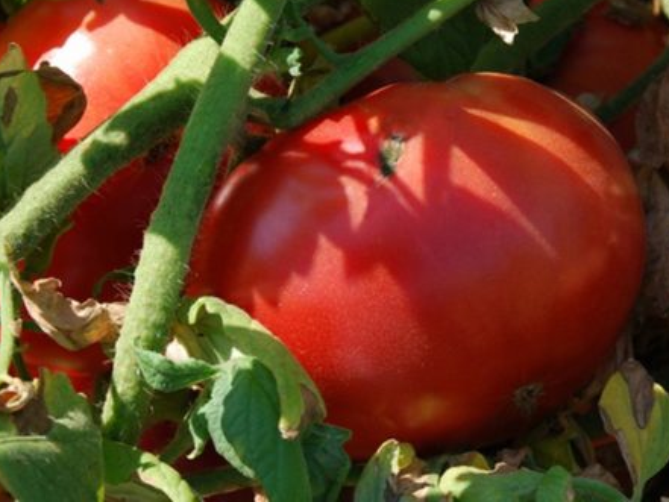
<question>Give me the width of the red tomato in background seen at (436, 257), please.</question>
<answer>92 millimeters.</answer>
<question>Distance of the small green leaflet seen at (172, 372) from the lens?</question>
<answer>472 millimeters.</answer>
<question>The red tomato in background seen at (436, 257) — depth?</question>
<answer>504 millimeters.</answer>
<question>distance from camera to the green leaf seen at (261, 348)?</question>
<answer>490 millimeters.</answer>
